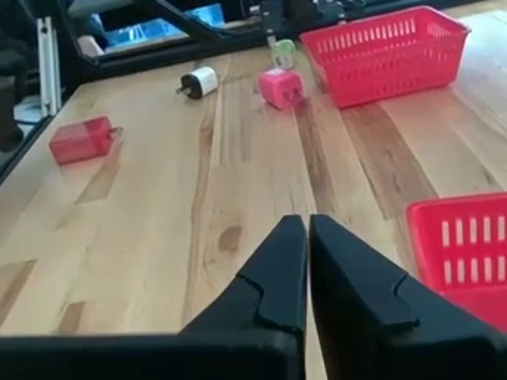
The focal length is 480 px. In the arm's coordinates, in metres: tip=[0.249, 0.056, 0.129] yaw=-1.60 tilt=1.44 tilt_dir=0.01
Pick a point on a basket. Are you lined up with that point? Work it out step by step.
Basket: at (388, 55)
Spot straight below the gripper: below the picture
Offset right in the picture ≈ 0.084 m
Offset up in the picture ≈ 0.366 m
Picture right, in the arm's axes = (cos(yaw), sin(yaw)) = (cos(-1.60), sin(-1.60)) = (-0.029, -1.000)
Picture up, in the arm's axes = (-sin(yaw), cos(yaw)) = (1.000, -0.029)
Move = offset right × picture right + offset up × picture up = 0.084 × (-0.029, -1.000) + 0.366 × (1.000, -0.029) = (0.364, -0.095) m
Target = tip + move = (0.249, 0.056) + (0.364, -0.095) = (0.613, -0.039) m
Distance to move = √(0.364² + (-0.095)²) = 0.376 m
Lined up (within 0.02 m)? 0.376 ≥ 0.02, so no
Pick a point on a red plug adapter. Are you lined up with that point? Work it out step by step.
Red plug adapter: at (280, 81)
Spot straight below the gripper: below the picture
Offset right in the picture ≈ -0.025 m
Offset up in the picture ≈ 0.393 m
Picture right, in the arm's axes = (cos(yaw), sin(yaw)) = (cos(-1.60), sin(-1.60)) = (-0.029, -1.000)
Picture up, in the arm's axes = (-sin(yaw), cos(yaw)) = (1.000, -0.029)
Move = offset right × picture right + offset up × picture up = -0.025 × (-0.029, -1.000) + 0.393 × (1.000, -0.029) = (0.394, 0.014) m
Target = tip + move = (0.249, 0.056) + (0.394, 0.014) = (0.643, 0.070) m
Distance to move = √(0.394² + 0.014²) = 0.394 m
Lined up (within 0.02 m)? 0.394 ≥ 0.02, so no
